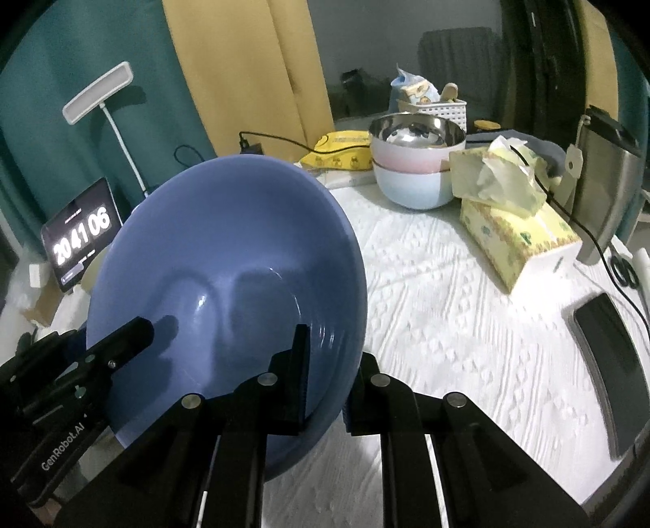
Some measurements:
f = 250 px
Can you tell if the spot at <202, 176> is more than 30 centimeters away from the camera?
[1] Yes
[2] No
2
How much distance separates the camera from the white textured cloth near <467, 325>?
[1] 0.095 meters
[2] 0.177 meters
2
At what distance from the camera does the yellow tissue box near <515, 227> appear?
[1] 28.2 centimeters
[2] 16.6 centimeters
2
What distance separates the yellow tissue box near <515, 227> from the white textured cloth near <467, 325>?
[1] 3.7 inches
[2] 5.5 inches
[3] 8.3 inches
1
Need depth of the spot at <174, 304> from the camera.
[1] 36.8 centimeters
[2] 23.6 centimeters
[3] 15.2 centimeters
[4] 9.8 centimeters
3
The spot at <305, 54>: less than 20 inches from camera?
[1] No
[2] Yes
2
